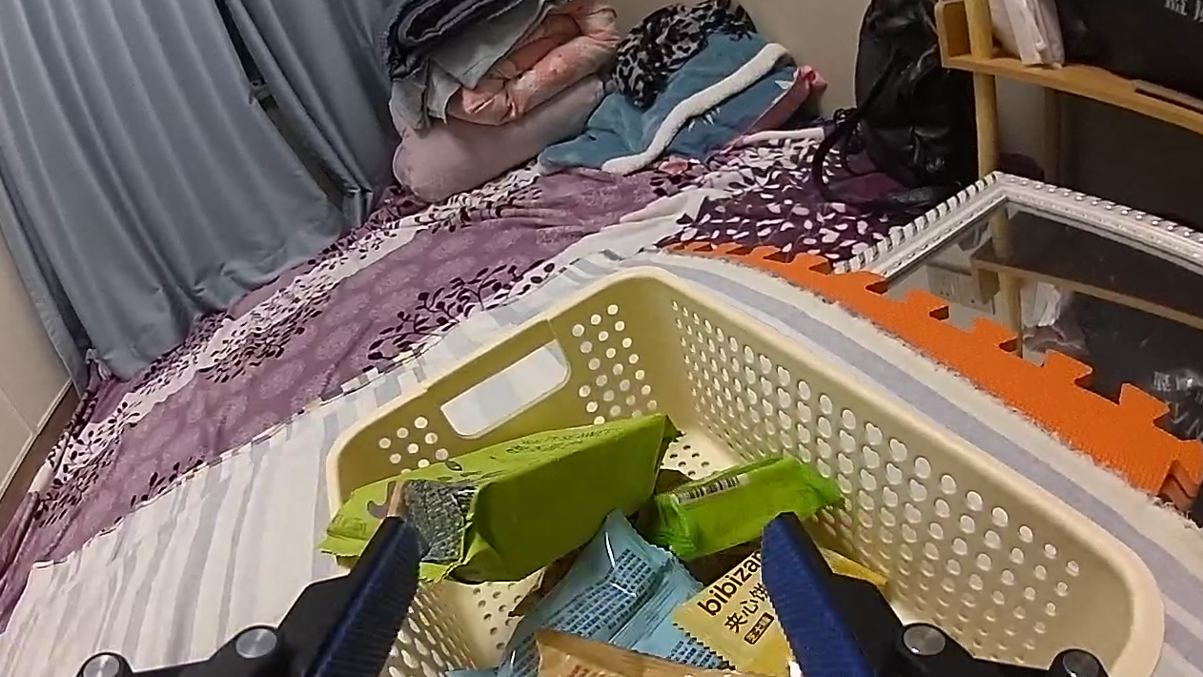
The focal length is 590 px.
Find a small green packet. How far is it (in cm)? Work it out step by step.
Pixel: (726, 508)
Edges: (727, 470), (751, 540)
Apparent size = √((751 − 727)² + (540 − 470)²) = 74 px
Actual size ≈ 2.9 cm
Depth = focal length × actual size / apparent size = 590 × 2.9 / 74 = 23.1 cm
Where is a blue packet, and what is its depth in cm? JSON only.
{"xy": [621, 590], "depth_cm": 20.4}
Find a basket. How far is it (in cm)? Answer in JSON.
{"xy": [986, 556], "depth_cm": 14.8}
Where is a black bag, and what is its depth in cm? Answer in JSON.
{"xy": [912, 116], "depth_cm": 65.5}
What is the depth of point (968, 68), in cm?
46.9
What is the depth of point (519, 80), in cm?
125.3
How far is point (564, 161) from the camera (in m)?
1.217
